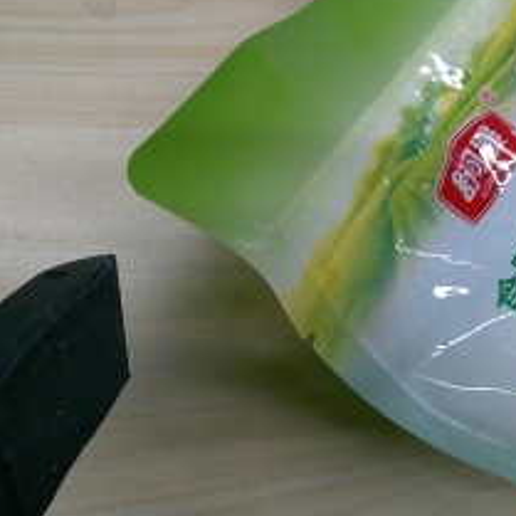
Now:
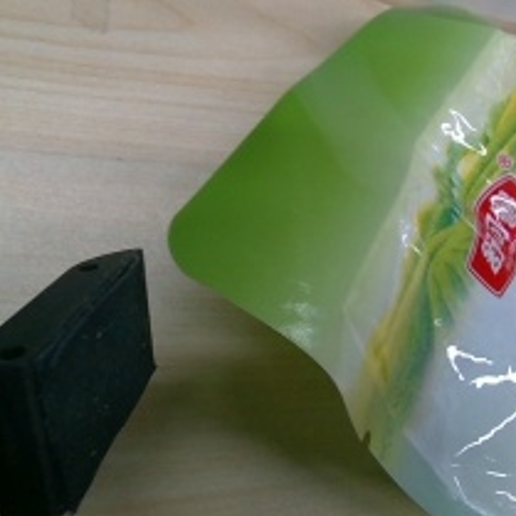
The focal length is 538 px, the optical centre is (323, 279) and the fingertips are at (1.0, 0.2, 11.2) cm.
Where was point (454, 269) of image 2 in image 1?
[421, 197]
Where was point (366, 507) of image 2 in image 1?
[352, 424]
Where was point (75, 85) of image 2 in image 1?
[87, 66]
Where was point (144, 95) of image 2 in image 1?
[147, 69]
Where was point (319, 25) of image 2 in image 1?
out of view
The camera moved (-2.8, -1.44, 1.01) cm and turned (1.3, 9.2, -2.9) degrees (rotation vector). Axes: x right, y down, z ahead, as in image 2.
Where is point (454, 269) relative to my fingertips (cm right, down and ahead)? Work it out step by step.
In image 1: (421, 197)
Lens distortion: small
Without the rotation = (421, 197) rotated by (-1.3, -9.2, 2.9) degrees = (337, 214)
Parallax in x = 337 - 454 = -117 px
Pixels from centre = 337 - 323 = 14 px
Depth = (focal length * move right - pixels from centre * move ahead) / parallax = (538 * (-2.8) - 14 * 1.01) / (-117) = (-1506.4 - 14.14) / (-117) = -1520.54 / (-117) = 13.0 cm
Right of the camera = (x - centre x) * depth / focal length = (454 - 323) * 13.0 / 538 = 3.2 cm
Down from the camera = (y - centre y) * depth / focal length = (269 - 279) * 13.0 / 538 = -0.2 cm
From the fingertips = (right, down, depth) - fingertips = (3.2, -0.2, 13.0) - (1.0, 0.2, 11.2) = (2.2, -0.4, 1.8) cm
If I closed now, would that point be between the fingertips? no
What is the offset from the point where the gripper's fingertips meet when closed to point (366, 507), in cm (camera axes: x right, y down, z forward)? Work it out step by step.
In image 1: (352, 424)
Lens distortion: small
Without the rotation = (352, 424) rotated by (-1.3, -9.2, 2.9) degrees = (258, 437)
Parallax in x = 258 - 366 = -108 px
Pixels from centre = 258 - 323 = -65 px
Depth = (focal length * move right - pixels from centre * move ahead) / parallax = (538 * (-2.8) - (-65) * 1.01) / (-108) = (-1506.4 - (-65.65)) / (-108) = -1440.75 / (-108) = 13.3 cm
Right of the camera = (x - centre x) * depth / focal length = (366 - 323) * 13.3 / 538 = 1.1 cm
Down from the camera = (y - centre y) * depth / focal length = (507 - 279) * 13.3 / 538 = 5.6 cm
From the fingertips = (right, down, depth) - fingertips = (1.1, 5.6, 13.3) - (1.0, 0.2, 11.2) = (0.1, 5.4, 2.1) cm
If I closed now, would that point be between the fingertips? no
